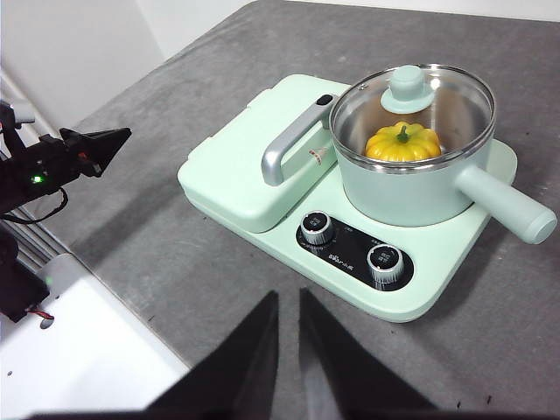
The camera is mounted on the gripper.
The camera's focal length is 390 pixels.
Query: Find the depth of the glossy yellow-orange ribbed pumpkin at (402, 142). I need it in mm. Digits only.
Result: 421
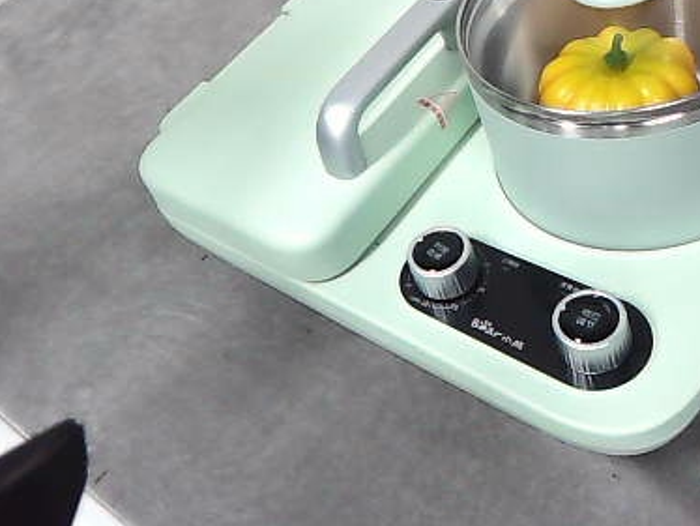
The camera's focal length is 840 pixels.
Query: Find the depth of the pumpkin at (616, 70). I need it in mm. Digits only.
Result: 412
